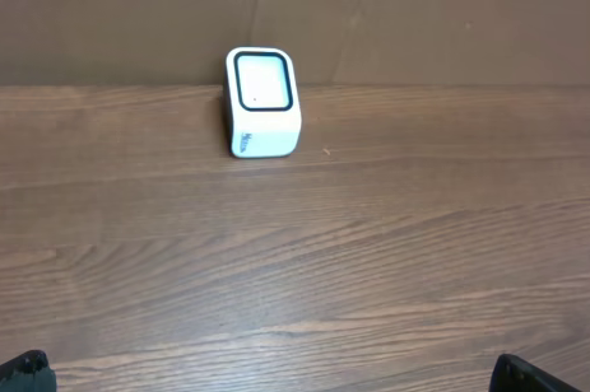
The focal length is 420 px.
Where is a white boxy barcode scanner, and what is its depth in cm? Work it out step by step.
Location: (261, 97)
Endpoints: (255, 48), (269, 156)
Span in the image = √((269 − 255)² + (156 − 48)²) = 109 px
True span ≈ 14.0 cm
Distance from the camera = focal length × true span ÷ span in the image = 420 × 14.0 ÷ 109 = 53.9 cm
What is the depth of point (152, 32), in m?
0.542
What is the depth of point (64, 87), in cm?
56.2
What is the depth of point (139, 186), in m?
0.505
